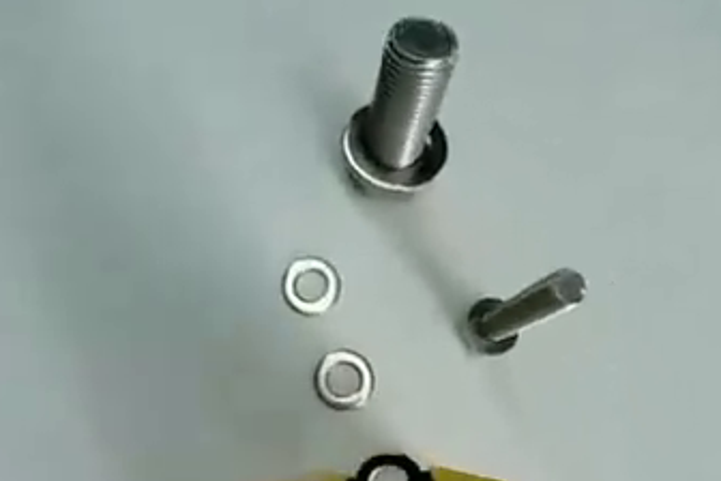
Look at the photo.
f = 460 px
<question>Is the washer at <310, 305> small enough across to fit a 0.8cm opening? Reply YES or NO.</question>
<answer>NO.</answer>
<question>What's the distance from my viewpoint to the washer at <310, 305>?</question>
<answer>About 0.150m.</answer>
